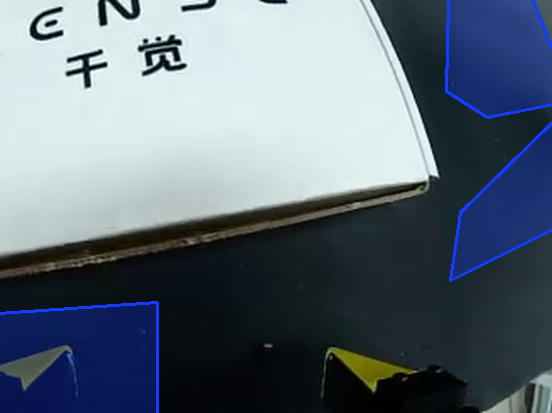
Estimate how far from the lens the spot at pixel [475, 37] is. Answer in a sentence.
It's roughly 7.8 in from the lens.
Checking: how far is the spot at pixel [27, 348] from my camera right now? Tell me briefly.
Roughly 4.2 in from the viewpoint.
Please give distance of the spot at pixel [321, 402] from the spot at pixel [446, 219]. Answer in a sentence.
It's about 4.1 in.
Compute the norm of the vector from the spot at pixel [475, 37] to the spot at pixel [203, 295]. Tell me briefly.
Roughly 9.3 in.
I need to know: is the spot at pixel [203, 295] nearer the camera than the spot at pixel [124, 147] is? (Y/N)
N
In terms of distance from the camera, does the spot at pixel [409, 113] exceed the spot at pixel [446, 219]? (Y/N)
N
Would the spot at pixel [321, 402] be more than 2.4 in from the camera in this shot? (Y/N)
Y
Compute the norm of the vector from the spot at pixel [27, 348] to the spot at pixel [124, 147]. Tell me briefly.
About 3.6 in.
